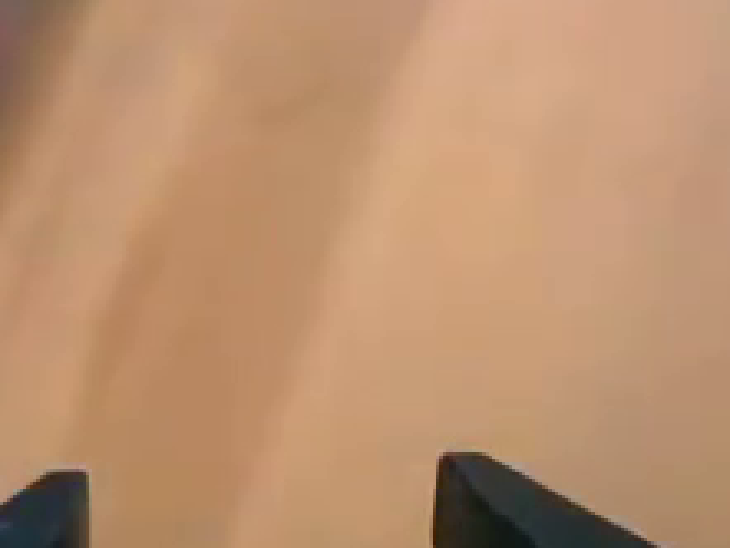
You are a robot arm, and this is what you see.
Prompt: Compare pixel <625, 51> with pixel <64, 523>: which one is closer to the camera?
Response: pixel <64, 523>

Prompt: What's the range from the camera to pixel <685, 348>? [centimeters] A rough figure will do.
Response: 27

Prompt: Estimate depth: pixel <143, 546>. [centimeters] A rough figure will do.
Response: 27

